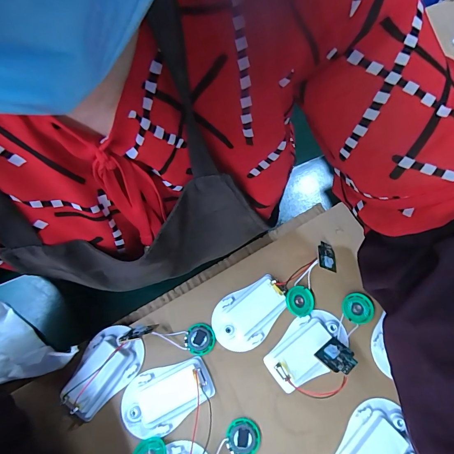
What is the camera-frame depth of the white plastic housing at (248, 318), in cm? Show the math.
Opposite edges: (216, 339), (283, 294)
Actual size parallel to the image plane ≈ 7.8 cm
Size in the image = √((283 − 216)² + (339 − 294)²) = 81 px
Focal length ≈ 330 px
Depth = focal length × actual size ÷ size in the image = 330 × 7.8 ÷ 81 = 31.8 cm
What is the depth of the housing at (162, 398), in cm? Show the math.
Opposite edges: (121, 418), (213, 381)
Actual size parallel to the image plane ≈ 8.6 cm
Size in the image = √((213 − 121)² + (418 − 381)²) = 99 px
Depth = focal length × actual size ÷ size in the image = 330 × 8.6 ÷ 99 = 28.7 cm
